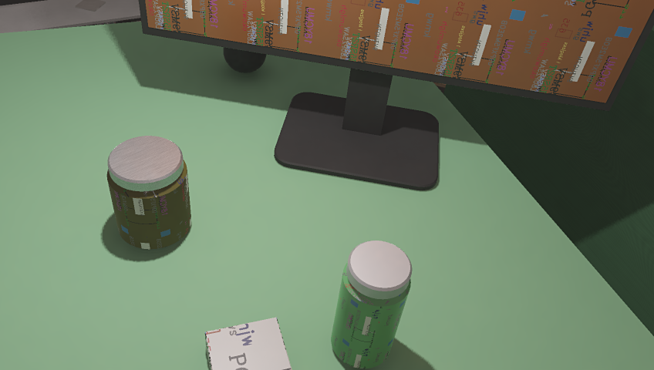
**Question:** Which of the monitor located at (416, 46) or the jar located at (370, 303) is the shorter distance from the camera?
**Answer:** the jar

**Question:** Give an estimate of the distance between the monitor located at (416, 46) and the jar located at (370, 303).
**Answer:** about 354 mm

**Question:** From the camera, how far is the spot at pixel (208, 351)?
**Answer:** about 539 mm

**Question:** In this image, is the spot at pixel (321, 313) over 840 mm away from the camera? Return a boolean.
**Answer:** false

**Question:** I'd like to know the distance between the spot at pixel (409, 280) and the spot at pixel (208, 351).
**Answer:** about 196 mm

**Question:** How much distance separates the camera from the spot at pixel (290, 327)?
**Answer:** about 595 mm

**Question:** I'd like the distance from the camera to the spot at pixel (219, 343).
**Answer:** about 545 mm

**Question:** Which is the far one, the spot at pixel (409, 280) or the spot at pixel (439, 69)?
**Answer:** the spot at pixel (439, 69)

